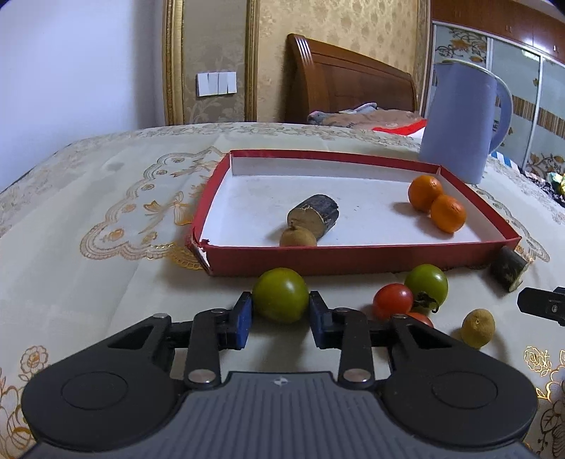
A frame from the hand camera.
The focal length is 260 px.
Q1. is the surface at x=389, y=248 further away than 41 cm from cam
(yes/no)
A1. No.

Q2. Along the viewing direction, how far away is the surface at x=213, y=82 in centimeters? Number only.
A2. 85.9

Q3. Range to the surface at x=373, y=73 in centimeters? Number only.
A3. 153.2

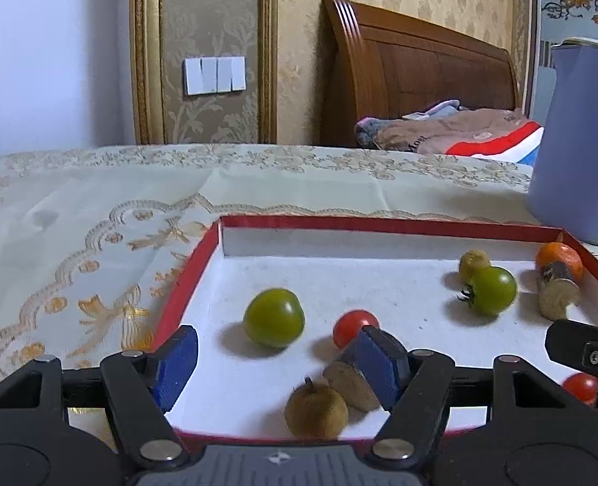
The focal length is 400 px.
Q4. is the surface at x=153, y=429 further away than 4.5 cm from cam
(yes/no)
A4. Yes.

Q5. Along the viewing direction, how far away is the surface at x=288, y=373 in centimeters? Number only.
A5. 21.4

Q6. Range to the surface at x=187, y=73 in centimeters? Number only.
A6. 86.2

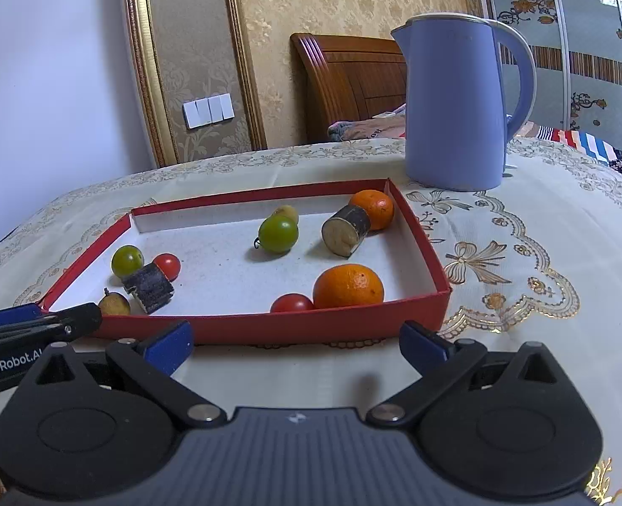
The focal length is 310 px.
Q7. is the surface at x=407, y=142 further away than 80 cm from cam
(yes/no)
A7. No.

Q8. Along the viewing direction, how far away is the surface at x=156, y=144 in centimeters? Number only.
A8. 87.6

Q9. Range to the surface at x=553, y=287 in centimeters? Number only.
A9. 19.7

